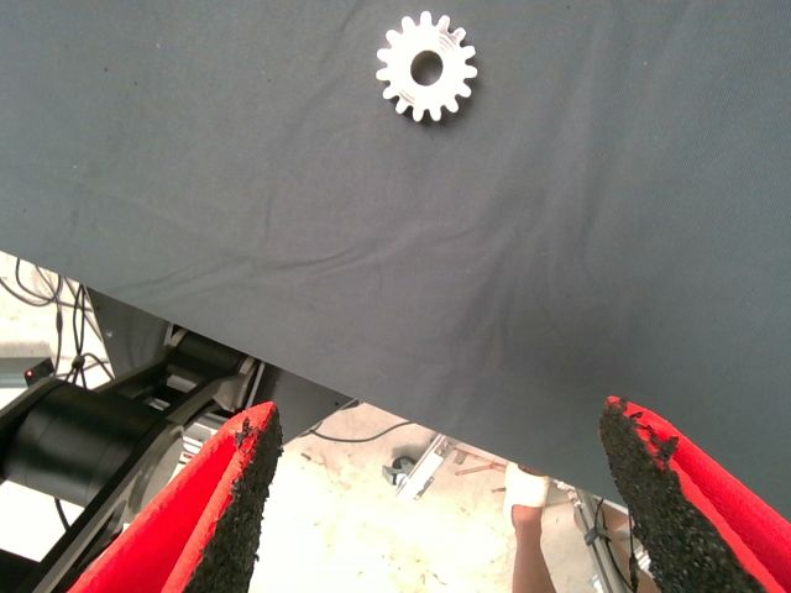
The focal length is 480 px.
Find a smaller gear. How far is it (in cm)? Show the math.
Pixel: (424, 37)
Edge pixels: (381, 69), (467, 64)
Size in pixels = sqrt((467 - 381)**2 + (69 - 64)**2) = 86 px
Real size ~ 4.6 cm
Distance = focal length * real size / size in pixels = 480 * 4.6 / 86 = 25.7 cm
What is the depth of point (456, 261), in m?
0.301
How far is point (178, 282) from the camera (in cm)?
31.5
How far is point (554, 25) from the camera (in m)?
0.253
